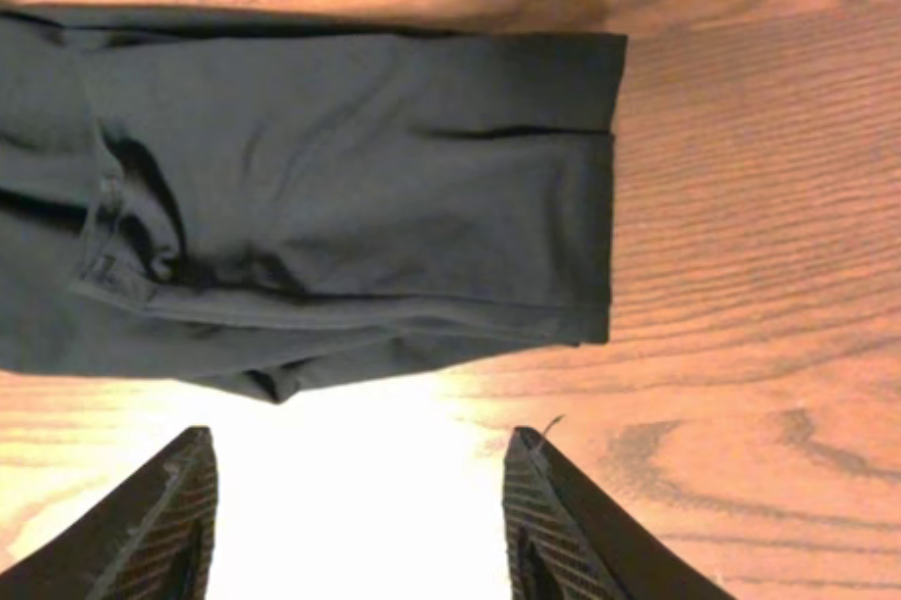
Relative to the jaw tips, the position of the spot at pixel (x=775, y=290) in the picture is higher.
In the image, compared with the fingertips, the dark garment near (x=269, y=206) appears higher.
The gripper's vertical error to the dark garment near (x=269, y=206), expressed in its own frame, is 4.3 centimeters down.
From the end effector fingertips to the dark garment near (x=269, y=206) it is 23.3 centimeters.
